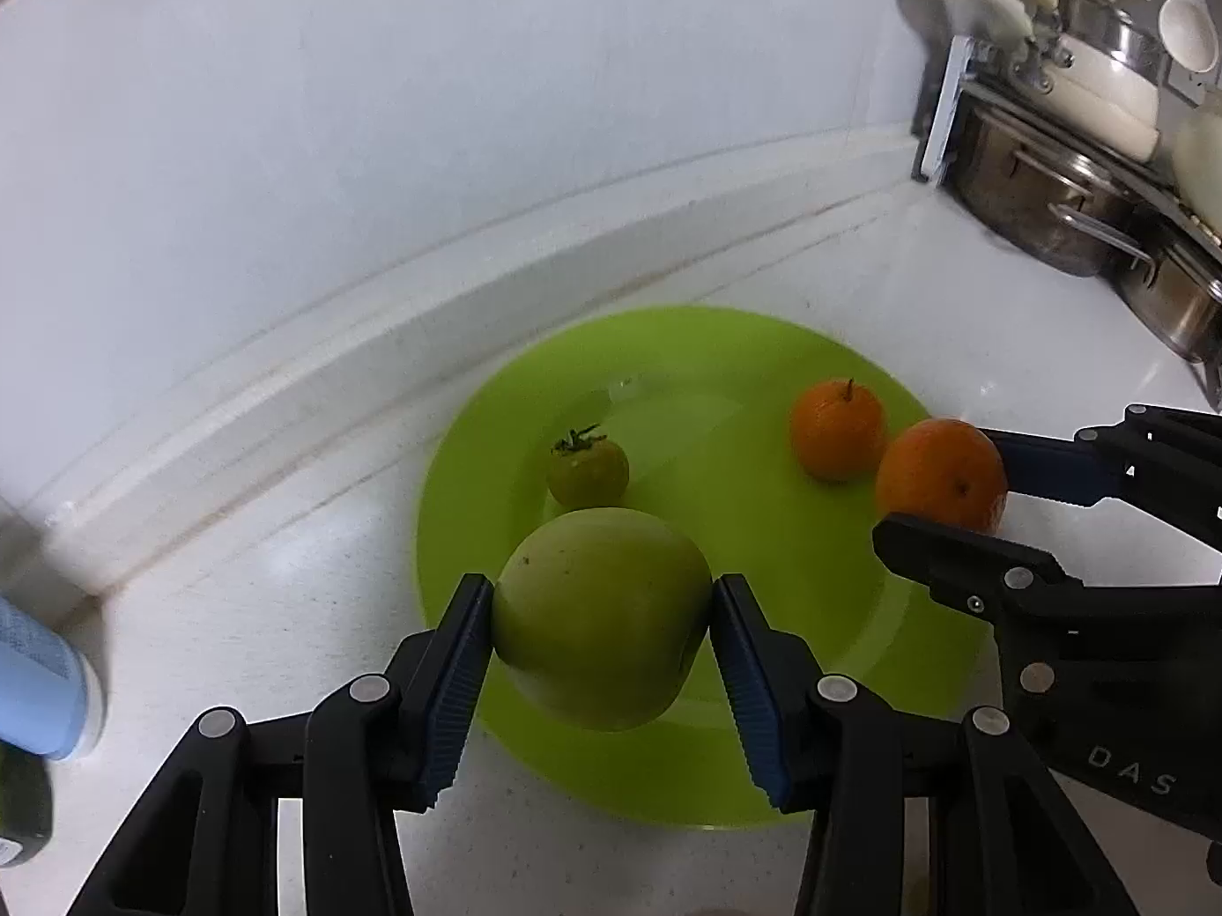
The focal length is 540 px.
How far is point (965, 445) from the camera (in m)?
0.127
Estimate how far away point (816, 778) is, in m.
0.063
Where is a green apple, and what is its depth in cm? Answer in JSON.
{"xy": [605, 595], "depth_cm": 9.7}
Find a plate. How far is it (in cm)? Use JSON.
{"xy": [693, 388], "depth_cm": 24.4}
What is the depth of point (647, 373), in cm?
24.5
